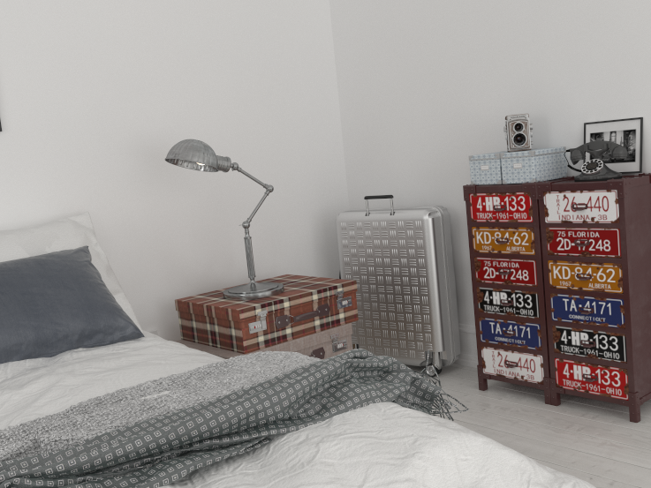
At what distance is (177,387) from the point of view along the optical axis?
2113 millimetres

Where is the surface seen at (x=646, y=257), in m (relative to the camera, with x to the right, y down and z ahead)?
(1.24, 0.05, 3.02)

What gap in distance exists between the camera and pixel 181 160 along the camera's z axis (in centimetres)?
335

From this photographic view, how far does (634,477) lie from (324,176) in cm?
235

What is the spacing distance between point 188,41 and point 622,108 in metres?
1.99

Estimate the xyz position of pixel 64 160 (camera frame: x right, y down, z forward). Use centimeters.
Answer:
(-113, -36, 337)

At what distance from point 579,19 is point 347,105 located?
146 centimetres

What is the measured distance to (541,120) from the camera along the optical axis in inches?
135

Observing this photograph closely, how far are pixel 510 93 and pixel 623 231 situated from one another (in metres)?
0.92

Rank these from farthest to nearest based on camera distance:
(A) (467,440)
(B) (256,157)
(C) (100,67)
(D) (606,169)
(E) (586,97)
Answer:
(B) (256,157) > (C) (100,67) > (E) (586,97) > (D) (606,169) > (A) (467,440)

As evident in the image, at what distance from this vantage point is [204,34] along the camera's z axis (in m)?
3.81

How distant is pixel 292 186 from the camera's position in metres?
4.20

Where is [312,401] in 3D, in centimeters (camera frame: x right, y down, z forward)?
(-3, 37, 185)

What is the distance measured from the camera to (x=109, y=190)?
352 cm

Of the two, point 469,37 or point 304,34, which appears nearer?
point 469,37

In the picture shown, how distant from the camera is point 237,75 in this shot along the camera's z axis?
3.94 m

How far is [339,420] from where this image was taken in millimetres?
1779

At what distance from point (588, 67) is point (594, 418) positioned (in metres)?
1.42

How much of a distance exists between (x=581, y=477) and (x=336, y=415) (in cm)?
118

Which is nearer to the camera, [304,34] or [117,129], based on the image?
[117,129]

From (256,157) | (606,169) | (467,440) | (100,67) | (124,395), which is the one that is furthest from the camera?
(256,157)

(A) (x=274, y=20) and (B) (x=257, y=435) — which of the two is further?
(A) (x=274, y=20)

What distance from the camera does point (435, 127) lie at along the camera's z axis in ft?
12.8
